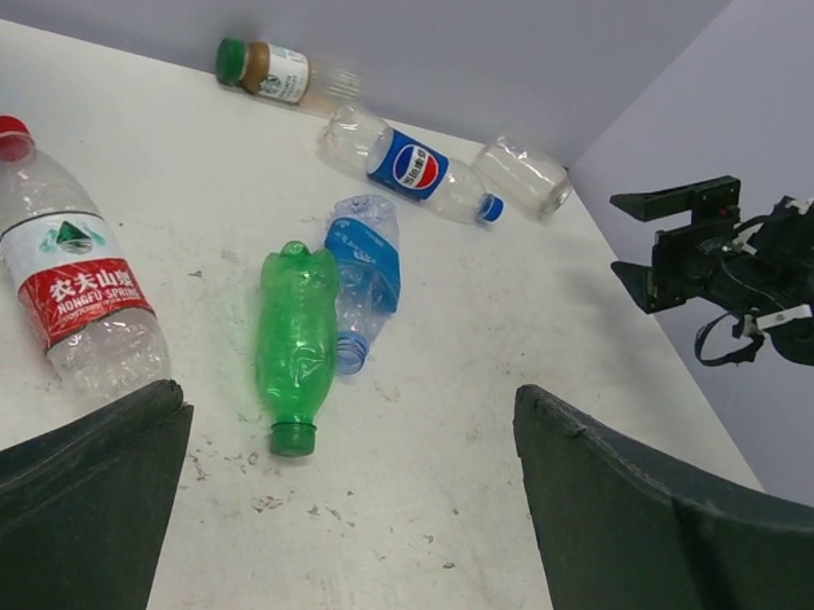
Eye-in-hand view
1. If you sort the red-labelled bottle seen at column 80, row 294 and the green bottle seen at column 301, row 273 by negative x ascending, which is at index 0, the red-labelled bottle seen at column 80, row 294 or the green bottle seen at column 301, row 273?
The green bottle
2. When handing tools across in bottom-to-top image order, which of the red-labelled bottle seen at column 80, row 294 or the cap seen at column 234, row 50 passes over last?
The cap
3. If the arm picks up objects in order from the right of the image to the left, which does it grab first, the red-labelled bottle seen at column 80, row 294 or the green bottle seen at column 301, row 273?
The green bottle
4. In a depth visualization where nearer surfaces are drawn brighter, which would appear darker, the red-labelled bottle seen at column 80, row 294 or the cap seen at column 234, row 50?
The cap
